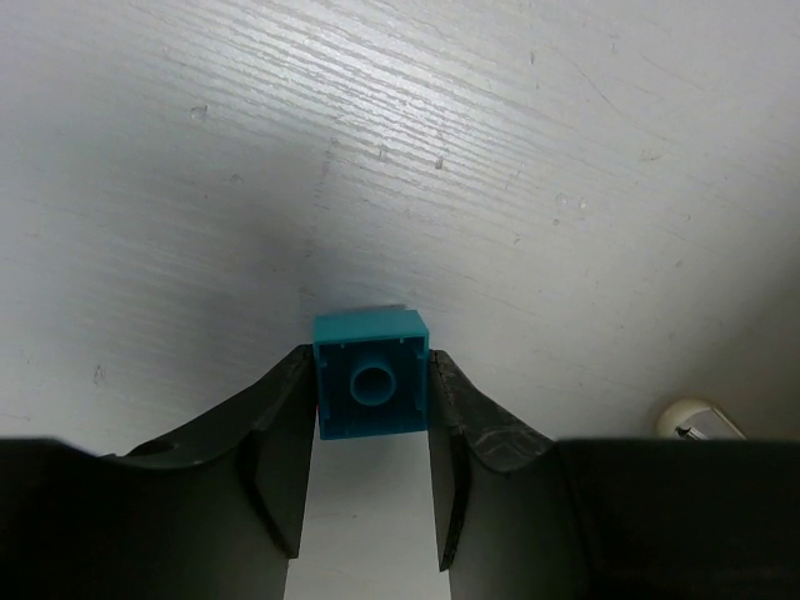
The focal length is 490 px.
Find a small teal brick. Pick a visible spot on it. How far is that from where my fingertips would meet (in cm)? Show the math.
Where the fingertips would meet: pixel (372, 360), depth ≈ 14.9 cm
Small teal brick: pixel (370, 353), depth ≈ 14.1 cm
Forward = object depth − fingertip depth = 14.1 − 14.9 = -0.8 cm
Right of the fingertips ≈ 0.0 cm
Down from the fingertips ≈ -0.3 cm
Distance = √(forward² + right² + down²) = √((-0.8)² + 0.0² + (-0.3)²) = 0.9 cm
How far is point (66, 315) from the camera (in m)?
0.140
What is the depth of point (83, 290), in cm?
13.9
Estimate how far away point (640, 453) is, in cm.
3.3
